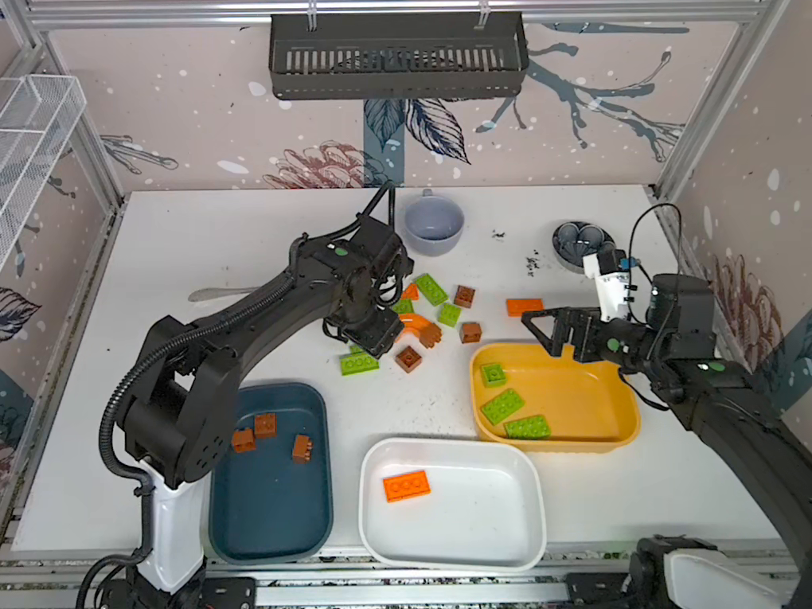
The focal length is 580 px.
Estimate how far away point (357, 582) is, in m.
0.777
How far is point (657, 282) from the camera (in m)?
0.674
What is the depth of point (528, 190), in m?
1.273
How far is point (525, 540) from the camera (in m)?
0.797
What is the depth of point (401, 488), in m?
0.839
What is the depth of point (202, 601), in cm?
74.5
